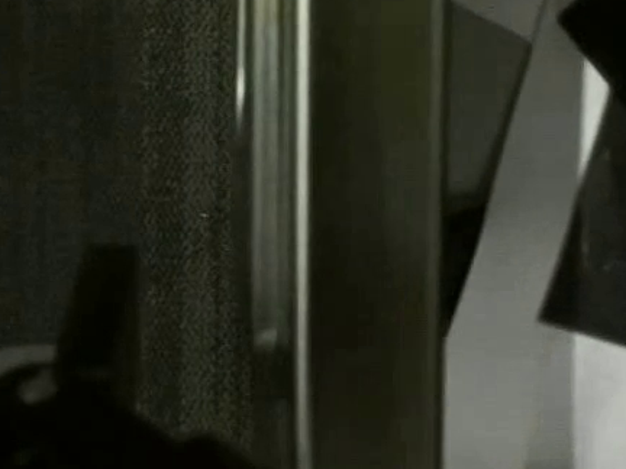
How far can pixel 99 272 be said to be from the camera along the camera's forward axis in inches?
5.70

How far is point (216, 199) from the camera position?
903 millimetres

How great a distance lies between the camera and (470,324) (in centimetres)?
19.9

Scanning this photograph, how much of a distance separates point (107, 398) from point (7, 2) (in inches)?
31.46

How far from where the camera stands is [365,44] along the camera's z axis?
0.126m

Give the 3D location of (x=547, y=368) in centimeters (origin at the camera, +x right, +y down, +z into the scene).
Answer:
(4.2, 2.4, 20.2)

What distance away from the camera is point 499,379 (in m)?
0.202

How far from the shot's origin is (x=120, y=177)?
2.920 feet

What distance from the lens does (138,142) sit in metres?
0.886

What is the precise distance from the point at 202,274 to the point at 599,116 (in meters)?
0.738

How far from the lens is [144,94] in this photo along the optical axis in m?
0.879

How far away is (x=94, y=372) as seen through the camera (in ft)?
0.402

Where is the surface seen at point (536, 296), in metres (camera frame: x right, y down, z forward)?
(0.040, 0.011, 0.199)

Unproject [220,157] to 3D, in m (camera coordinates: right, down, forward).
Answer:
(-0.079, -0.066, 0.896)
